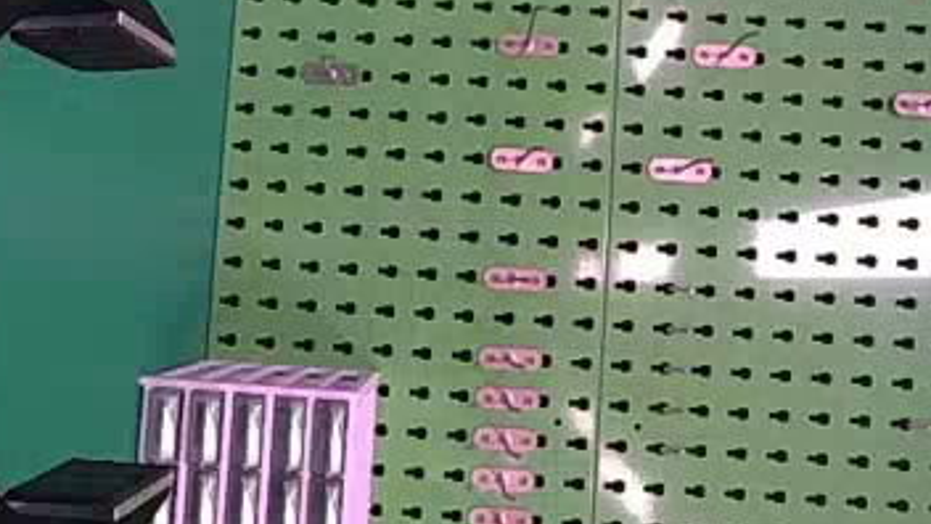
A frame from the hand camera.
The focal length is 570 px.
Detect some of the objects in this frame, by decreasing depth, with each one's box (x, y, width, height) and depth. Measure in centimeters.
- pink pegboard hook: [497, 5, 64, 53], 72.7 cm
- pink pegboard hook: [489, 146, 72, 29], 71.9 cm
- pink pegboard hook: [484, 267, 71, 24], 71.8 cm
- pink pegboard hook: [693, 42, 69, 27], 71.8 cm
- pink pegboard hook: [648, 156, 71, 29], 71.5 cm
- pink pegboard hook: [479, 347, 68, 24], 71.4 cm
- pink pegboard hook: [476, 386, 66, 27], 71.2 cm
- pink pegboard hook: [473, 426, 69, 32], 70.7 cm
- pink pegboard hook: [471, 466, 69, 34], 70.6 cm

